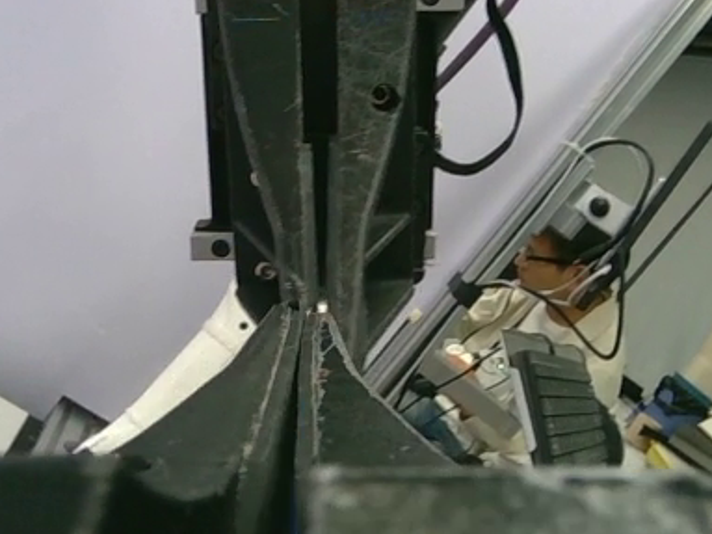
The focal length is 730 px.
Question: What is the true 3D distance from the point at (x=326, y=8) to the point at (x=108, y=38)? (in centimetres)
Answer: 60.6 cm.

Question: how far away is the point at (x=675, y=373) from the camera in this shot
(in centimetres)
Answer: 301.8 cm.

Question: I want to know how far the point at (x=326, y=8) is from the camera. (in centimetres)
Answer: 20.5 cm.

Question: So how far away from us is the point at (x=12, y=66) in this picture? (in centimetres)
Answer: 72.9 cm.

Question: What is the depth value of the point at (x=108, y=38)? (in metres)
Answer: 0.734 m.

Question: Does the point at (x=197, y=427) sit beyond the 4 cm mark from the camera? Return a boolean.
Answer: True

